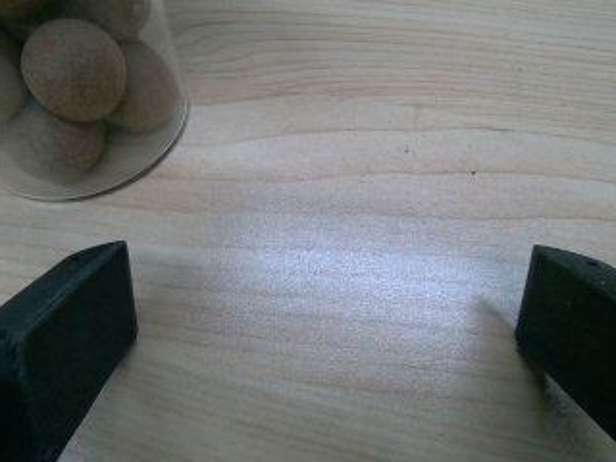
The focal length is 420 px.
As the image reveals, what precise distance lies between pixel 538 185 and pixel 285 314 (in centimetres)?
9.5

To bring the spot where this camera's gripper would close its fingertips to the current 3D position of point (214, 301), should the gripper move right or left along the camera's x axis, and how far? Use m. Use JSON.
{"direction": "left", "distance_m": 0.030}

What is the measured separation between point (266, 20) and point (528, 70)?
0.111 m

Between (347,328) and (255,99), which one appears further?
(255,99)

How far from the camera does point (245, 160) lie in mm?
144

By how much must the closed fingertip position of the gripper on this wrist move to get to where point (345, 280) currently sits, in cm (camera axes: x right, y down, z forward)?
(0.7, 0.7, 0.8)

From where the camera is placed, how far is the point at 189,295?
117mm

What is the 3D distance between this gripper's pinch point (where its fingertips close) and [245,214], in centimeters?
3.2

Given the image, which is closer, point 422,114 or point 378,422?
point 378,422

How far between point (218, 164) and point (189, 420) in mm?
82

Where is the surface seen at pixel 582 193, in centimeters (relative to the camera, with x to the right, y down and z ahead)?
(9.0, -1.2, 14.1)

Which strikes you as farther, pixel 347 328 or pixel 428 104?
pixel 428 104

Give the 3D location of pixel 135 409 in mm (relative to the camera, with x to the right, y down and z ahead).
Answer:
(-39, 40, 91)

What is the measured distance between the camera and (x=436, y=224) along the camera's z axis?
0.133 m

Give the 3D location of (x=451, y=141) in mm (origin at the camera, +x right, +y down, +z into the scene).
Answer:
(51, -32, 151)

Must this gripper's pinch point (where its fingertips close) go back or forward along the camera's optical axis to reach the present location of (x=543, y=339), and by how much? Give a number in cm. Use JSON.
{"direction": "back", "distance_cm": 2.8}

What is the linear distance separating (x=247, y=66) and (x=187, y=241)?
0.273ft

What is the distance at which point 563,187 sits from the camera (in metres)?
0.142

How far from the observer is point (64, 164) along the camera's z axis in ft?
0.391

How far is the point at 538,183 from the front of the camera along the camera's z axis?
142 millimetres

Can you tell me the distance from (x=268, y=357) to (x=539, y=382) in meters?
0.067

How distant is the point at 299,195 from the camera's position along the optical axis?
13.5 cm

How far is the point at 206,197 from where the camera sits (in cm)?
13.6

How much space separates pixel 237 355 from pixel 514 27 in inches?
7.01

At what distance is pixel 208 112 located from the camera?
0.156m
